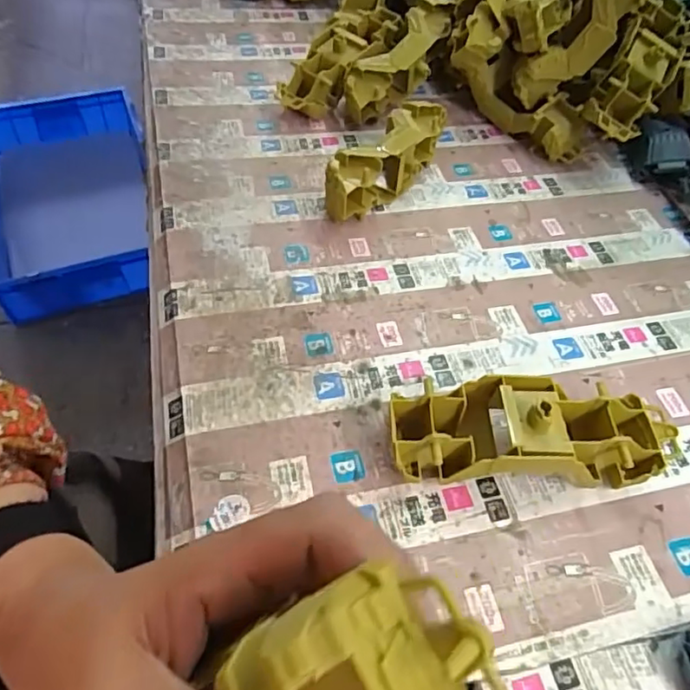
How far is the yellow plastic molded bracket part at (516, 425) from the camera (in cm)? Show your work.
Edge pixels: (388, 425), (677, 436)
Real size ≈ 18.3 cm
Apparent size = √((677 − 388)² + (436 − 425)²) = 289 px
Focal length ≈ 580 px
Distance from the camera = focal length × real size ÷ apparent size = 580 × 18.3 ÷ 289 = 36.7 cm
